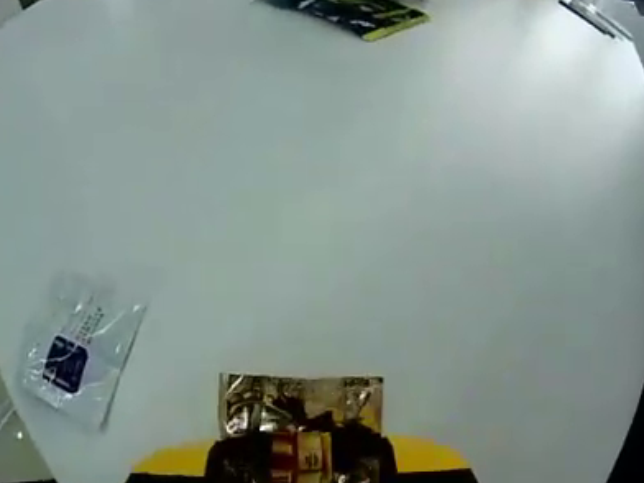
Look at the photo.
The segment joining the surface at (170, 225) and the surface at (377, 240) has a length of 99 millimetres.
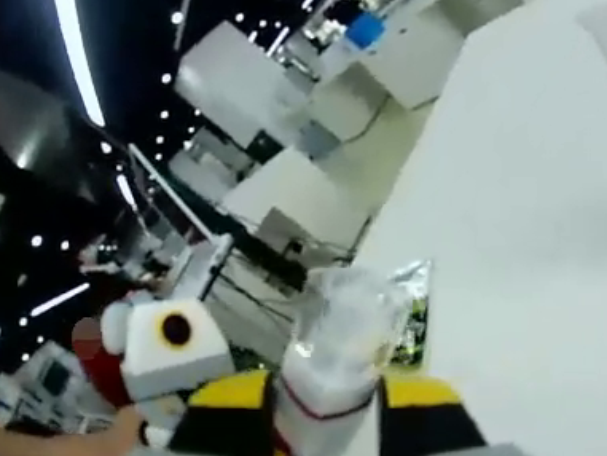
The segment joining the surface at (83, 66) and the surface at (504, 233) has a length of 2938 millimetres.
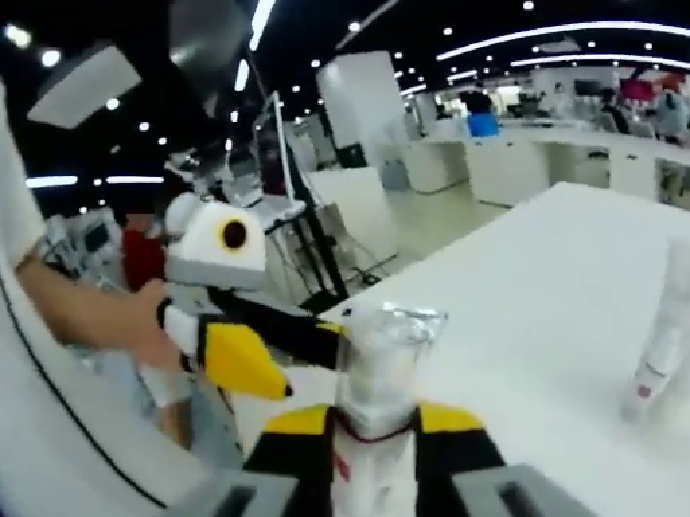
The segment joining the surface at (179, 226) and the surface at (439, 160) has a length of 3686 millimetres.
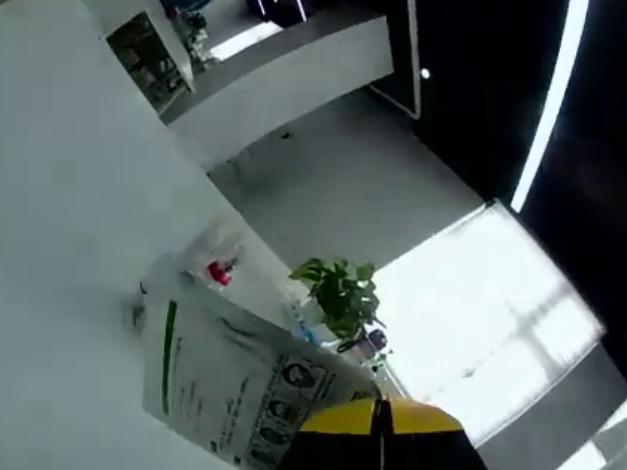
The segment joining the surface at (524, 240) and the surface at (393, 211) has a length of 1281 millimetres.
